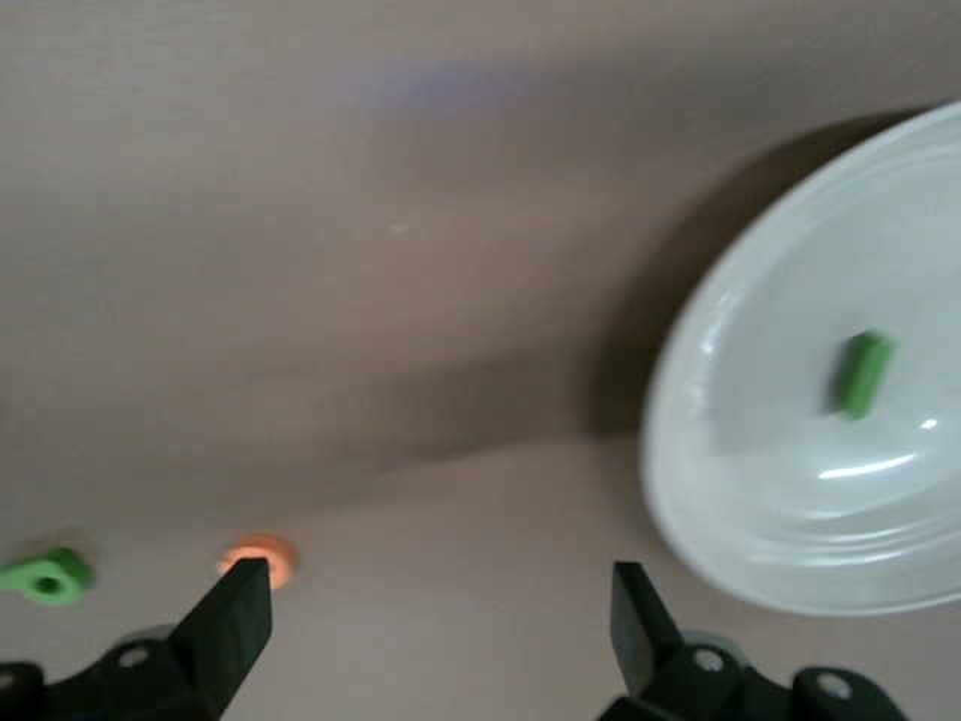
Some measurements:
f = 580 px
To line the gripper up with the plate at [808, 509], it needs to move 14.4 cm to the right.
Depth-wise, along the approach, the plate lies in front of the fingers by 7.0 cm.
